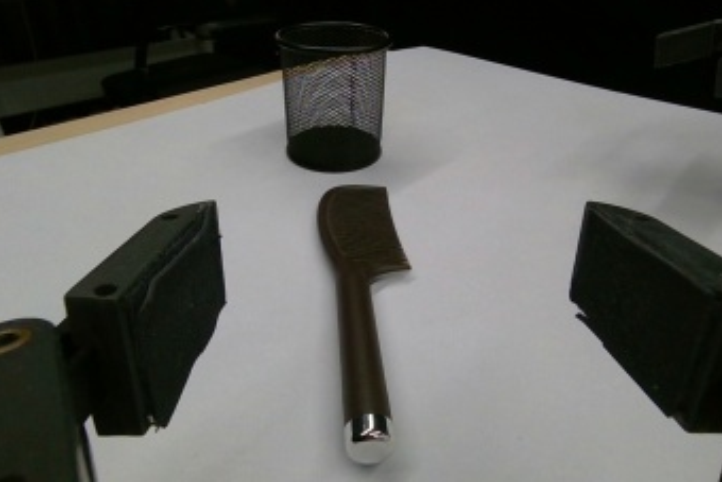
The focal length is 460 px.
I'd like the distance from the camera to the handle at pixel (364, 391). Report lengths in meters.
0.184 meters
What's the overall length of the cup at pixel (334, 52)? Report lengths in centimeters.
12.8 centimeters
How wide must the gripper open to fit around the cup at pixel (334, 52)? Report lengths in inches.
3.0 inches
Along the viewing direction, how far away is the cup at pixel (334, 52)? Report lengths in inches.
12.6 inches
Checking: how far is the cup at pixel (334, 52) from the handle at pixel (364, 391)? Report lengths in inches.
9.2 inches
